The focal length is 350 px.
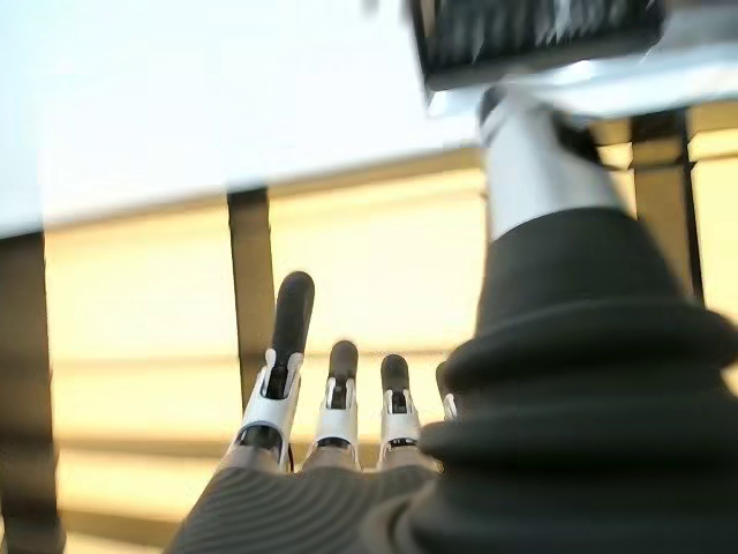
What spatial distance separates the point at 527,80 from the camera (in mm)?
350

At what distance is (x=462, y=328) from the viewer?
538mm

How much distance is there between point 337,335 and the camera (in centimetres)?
59.5

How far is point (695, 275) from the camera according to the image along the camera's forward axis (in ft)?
1.451

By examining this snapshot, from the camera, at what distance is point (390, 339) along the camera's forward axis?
57.0cm

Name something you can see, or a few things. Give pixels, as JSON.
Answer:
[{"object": "yellow window", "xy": [150, 345]}]

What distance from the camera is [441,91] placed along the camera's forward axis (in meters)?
0.346

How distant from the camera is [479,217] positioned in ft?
1.701
